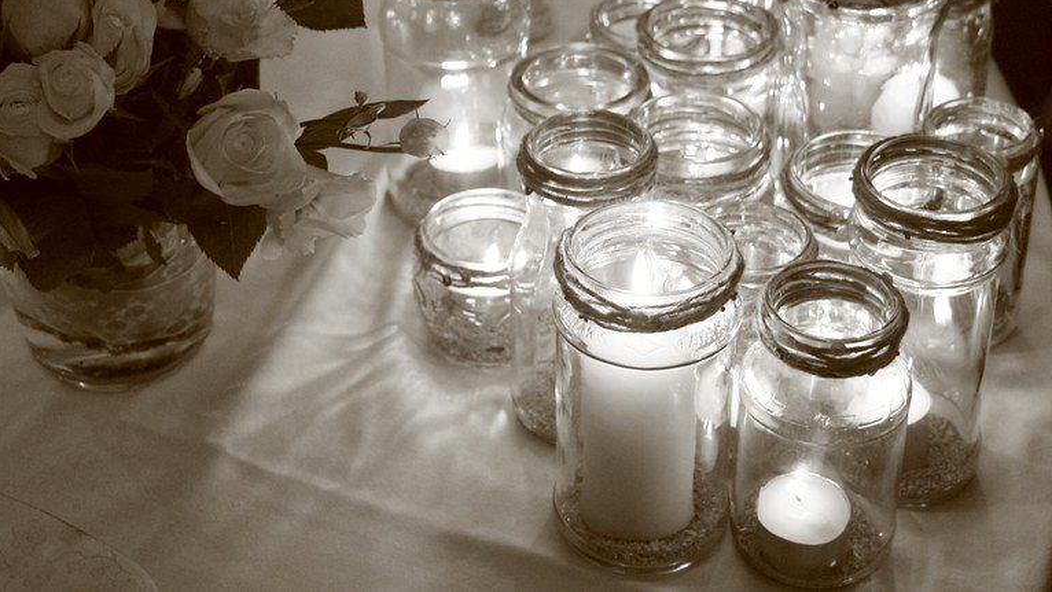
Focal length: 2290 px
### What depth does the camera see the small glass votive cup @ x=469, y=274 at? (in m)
1.103 metres

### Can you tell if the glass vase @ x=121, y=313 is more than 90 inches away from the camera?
no

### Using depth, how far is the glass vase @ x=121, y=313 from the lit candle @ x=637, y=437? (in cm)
25.9 centimetres

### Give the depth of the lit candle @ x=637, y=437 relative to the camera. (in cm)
98.1 centimetres

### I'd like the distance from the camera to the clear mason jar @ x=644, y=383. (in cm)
97.1 centimetres

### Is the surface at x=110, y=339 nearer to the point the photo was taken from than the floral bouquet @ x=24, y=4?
no

